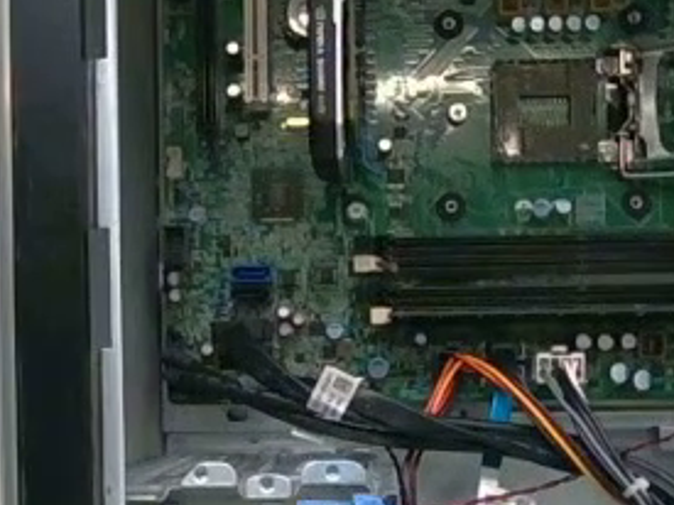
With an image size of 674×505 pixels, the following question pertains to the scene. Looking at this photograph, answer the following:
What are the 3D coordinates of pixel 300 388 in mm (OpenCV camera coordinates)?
(-13, 48, 339)

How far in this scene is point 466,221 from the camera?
0.41 m

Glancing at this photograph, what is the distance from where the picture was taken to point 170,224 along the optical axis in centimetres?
40.9

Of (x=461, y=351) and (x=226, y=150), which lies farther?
(x=226, y=150)

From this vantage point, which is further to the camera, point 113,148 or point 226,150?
point 226,150

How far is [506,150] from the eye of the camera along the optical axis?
40.8 centimetres

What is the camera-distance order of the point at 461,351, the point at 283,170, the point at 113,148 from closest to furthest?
1. the point at 113,148
2. the point at 461,351
3. the point at 283,170

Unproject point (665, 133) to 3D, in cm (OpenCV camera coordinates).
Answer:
(13.2, -4.7, 40.5)

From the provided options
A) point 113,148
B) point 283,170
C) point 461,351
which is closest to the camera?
point 113,148

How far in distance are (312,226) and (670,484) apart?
172 mm

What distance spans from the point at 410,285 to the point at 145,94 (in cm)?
13.0

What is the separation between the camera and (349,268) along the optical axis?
1.324 ft

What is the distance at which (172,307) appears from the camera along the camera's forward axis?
40.3 centimetres

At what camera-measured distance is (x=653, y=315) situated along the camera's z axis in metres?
0.39

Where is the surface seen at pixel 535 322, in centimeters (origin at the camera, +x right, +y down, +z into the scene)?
(8.0, 2.9, 39.3)

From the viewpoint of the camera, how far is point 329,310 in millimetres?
403

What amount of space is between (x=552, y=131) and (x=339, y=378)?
148 mm

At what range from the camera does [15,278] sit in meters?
0.25

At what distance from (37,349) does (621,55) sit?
0.27 m

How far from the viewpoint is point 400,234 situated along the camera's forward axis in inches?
15.99

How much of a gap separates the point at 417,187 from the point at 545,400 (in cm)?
10.1

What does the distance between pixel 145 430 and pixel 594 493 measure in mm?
192
